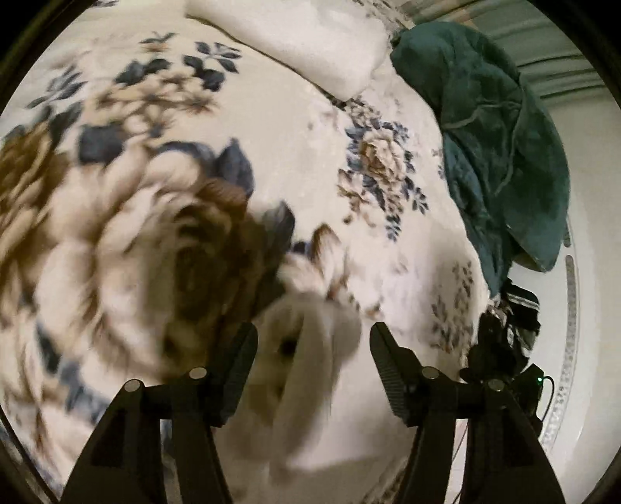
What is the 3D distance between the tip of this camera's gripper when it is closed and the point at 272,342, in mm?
60

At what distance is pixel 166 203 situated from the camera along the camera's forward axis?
0.471 ft

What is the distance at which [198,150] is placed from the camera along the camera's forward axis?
159 millimetres

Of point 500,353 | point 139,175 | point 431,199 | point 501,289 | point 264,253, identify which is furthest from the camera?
point 501,289

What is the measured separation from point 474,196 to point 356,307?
0.405 meters

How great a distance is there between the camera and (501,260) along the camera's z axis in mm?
501

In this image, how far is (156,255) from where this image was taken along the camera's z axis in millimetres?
138

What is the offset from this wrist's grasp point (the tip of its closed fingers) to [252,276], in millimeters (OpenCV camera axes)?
(-48, -24, 54)

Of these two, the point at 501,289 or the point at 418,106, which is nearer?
the point at 418,106

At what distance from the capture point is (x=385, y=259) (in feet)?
0.910

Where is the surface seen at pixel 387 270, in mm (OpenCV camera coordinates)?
(91, 10, 278)

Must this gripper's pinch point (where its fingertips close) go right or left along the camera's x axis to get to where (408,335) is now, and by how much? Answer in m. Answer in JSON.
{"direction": "right", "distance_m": 0.131}

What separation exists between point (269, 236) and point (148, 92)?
6.93 inches

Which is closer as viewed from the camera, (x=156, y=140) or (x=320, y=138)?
(x=156, y=140)

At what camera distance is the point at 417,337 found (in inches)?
12.12

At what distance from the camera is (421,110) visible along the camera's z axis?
1.287 ft

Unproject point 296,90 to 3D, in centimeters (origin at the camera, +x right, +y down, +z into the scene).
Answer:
(-1.8, -19.6, 21.9)

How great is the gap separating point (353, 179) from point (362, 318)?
15.7 cm

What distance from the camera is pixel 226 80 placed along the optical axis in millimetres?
170

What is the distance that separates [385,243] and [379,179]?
8.5 cm

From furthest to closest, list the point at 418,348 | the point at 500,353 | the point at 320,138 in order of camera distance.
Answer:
1. the point at 500,353
2. the point at 418,348
3. the point at 320,138

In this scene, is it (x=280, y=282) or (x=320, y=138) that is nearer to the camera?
(x=280, y=282)

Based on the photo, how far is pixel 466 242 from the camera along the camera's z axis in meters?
0.445

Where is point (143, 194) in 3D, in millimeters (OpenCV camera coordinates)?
(-119, -48, 132)

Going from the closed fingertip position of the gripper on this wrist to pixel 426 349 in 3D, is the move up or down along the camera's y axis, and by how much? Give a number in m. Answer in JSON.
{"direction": "down", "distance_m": 0.100}

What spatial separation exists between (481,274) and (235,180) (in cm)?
57.5

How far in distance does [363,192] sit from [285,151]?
10.7 cm
